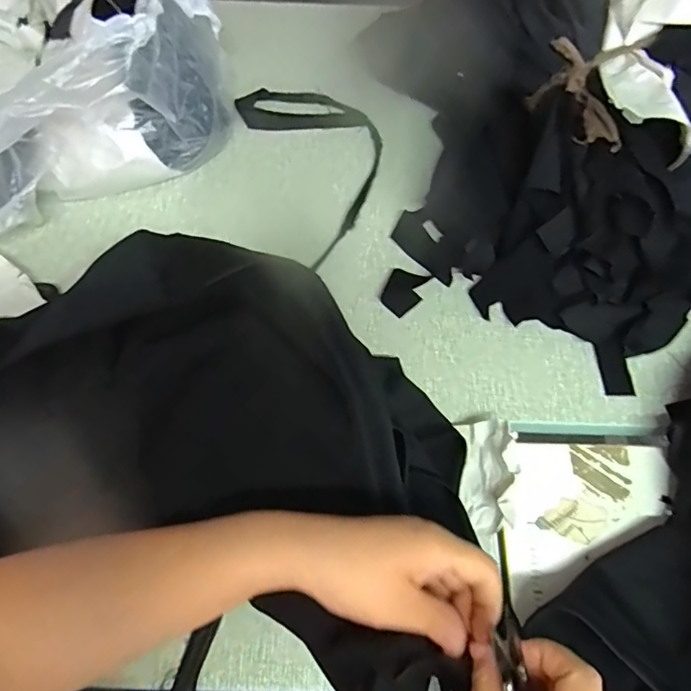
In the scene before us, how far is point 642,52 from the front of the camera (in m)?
0.445

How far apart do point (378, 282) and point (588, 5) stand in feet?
0.974

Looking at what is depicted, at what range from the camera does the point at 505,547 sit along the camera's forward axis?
40.6 cm

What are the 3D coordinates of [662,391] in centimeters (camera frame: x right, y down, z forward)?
(29.1, 4.2, 48.1)

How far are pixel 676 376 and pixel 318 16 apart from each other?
2.023ft

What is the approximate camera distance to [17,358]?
0.421 meters

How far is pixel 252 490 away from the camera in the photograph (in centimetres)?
37.8

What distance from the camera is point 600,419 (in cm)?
46.5

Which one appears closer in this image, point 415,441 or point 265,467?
point 265,467

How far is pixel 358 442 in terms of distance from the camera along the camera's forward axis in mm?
398

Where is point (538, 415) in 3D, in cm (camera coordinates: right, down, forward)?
(17.1, 6.2, 46.5)

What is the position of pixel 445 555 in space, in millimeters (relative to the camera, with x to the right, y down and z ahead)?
(59, 124, 311)

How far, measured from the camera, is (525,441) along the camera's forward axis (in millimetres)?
447

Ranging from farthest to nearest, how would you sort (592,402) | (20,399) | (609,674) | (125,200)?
(125,200), (592,402), (20,399), (609,674)

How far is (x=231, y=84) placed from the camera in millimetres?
631

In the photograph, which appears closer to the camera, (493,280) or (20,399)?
(20,399)

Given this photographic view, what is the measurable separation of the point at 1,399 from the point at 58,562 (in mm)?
166

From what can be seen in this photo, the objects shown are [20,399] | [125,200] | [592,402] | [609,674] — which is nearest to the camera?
[609,674]

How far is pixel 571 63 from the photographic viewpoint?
1.481ft

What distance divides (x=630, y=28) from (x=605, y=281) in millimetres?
214

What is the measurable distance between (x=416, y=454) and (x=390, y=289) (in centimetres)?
16.9

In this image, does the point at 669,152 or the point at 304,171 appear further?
the point at 304,171

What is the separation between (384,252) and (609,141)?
8.67 inches
